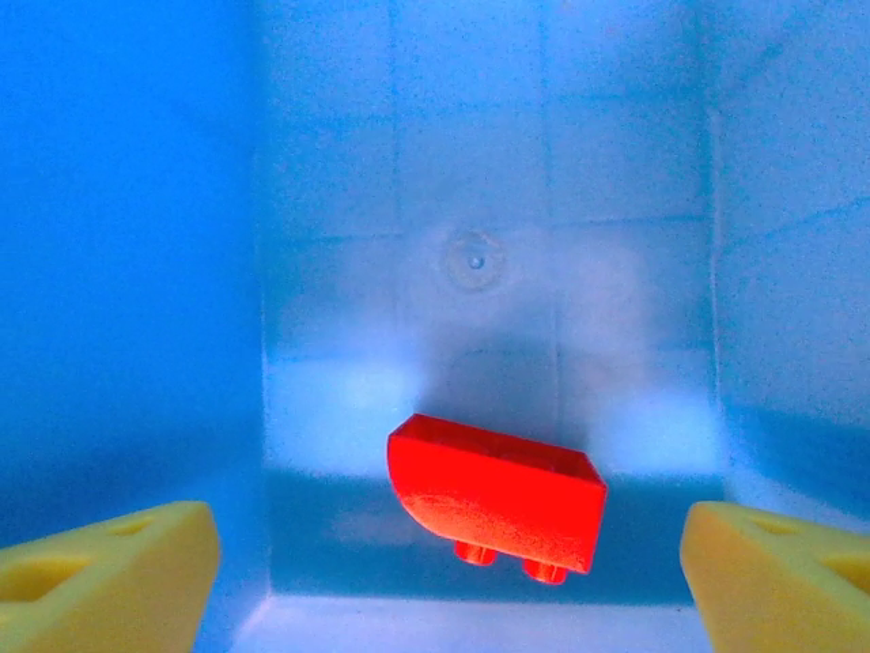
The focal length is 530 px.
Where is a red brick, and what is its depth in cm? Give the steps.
Location: (496, 493)
Endpoints: (388, 475), (600, 526)
Size in the image = √((600 - 388)² + (526 - 475)²) = 218 px
True size ≈ 4.9 cm
Distance from the camera = focal length · true size / size in the image = 530 · 4.9 / 218 = 11.9 cm
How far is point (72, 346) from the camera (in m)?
0.10
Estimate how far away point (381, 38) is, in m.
0.15
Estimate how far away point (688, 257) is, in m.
0.14
